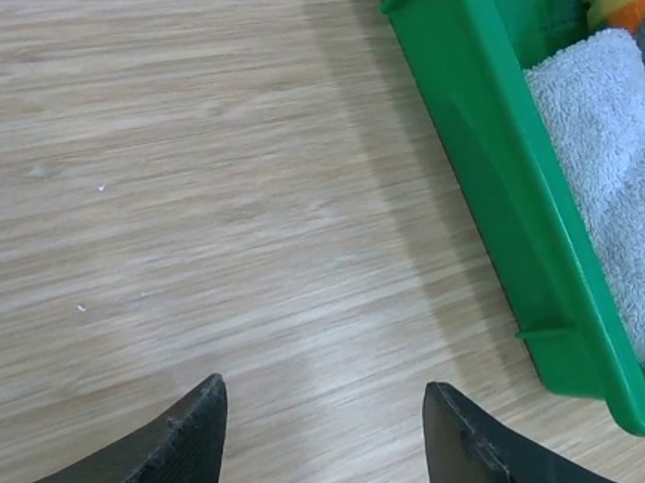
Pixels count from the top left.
What's the approach distance from the fingertips to the green tray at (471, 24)? Use cm. Just the number.
=> 12.2
In the left-right direction, how far is the green tray from the fingers? Use cm.
=> 4.8 to the right
